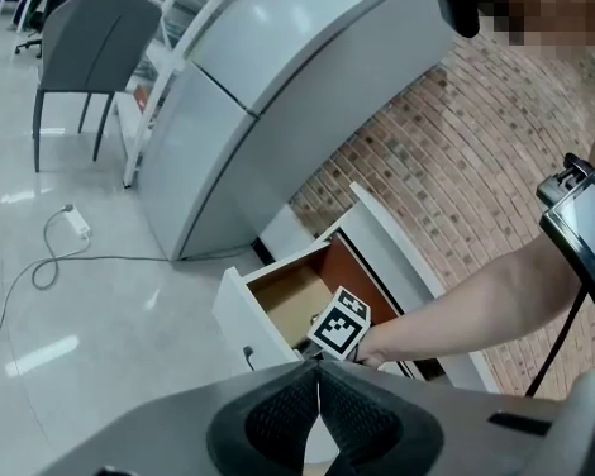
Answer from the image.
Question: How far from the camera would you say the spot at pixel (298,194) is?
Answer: Its depth is about 110.5 centimeters.

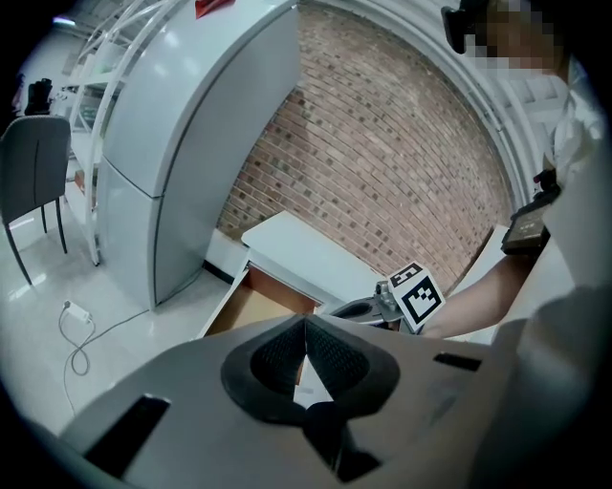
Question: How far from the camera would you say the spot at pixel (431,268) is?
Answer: Its depth is about 106.7 centimeters.

